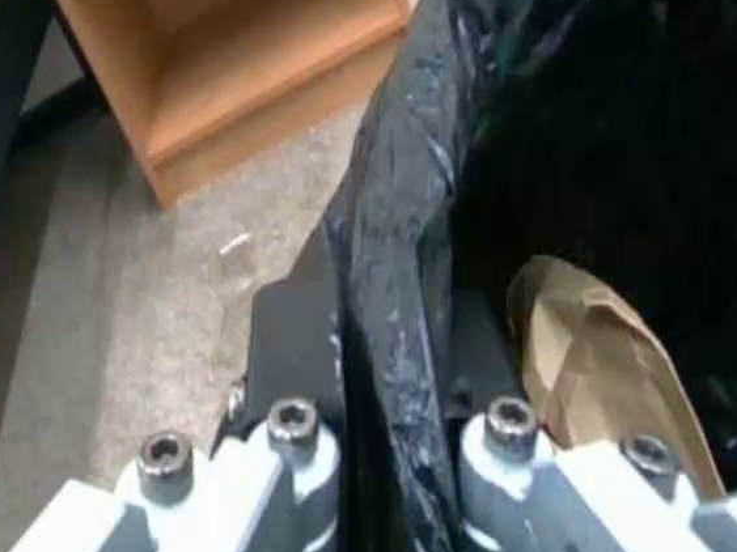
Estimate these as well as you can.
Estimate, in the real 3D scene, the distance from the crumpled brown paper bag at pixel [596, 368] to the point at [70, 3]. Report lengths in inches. 28.9 in
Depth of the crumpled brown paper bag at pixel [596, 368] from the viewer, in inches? 8.2 in
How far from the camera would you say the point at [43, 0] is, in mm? 940 mm
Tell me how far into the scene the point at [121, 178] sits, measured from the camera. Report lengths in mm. 996 mm
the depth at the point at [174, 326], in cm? 76.1 cm
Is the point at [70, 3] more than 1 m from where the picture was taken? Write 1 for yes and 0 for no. 0
